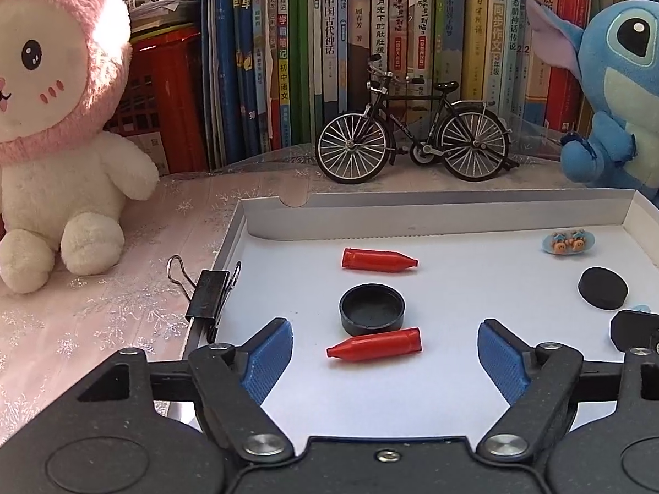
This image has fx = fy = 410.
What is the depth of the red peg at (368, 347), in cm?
19.6
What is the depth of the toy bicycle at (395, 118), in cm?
38.5
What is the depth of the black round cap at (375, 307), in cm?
21.4
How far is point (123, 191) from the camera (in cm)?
26.4
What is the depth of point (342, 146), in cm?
36.3
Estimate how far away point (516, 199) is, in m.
0.28
